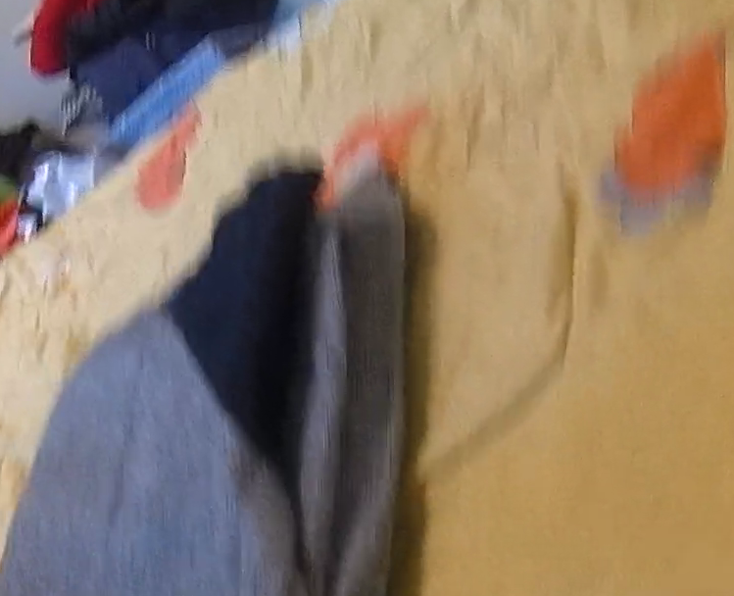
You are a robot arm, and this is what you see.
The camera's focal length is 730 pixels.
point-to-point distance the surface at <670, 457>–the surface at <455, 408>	8cm
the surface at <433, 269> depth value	28cm
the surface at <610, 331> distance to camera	20cm
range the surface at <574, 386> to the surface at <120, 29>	169cm
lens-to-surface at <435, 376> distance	24cm
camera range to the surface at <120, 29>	161cm
